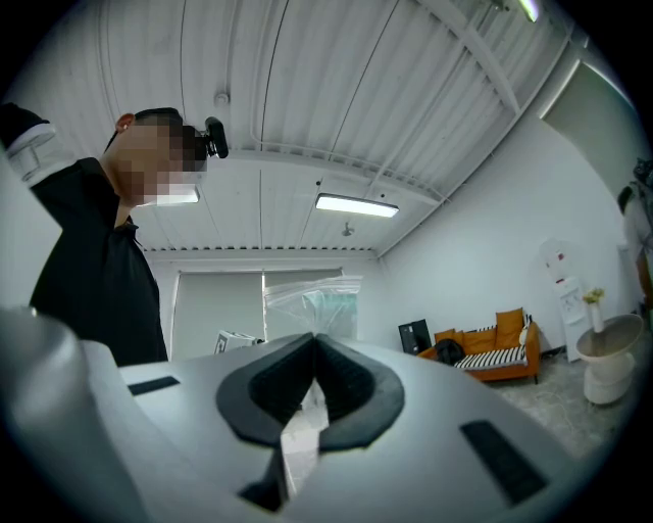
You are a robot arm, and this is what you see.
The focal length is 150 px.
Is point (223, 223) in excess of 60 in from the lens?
Yes
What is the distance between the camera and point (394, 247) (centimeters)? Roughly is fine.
About 331 cm
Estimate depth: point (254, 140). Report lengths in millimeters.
About 1175 mm
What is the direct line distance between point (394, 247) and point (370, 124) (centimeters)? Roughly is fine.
About 266 cm
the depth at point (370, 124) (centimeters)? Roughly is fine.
About 120 cm
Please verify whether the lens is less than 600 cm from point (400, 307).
Yes
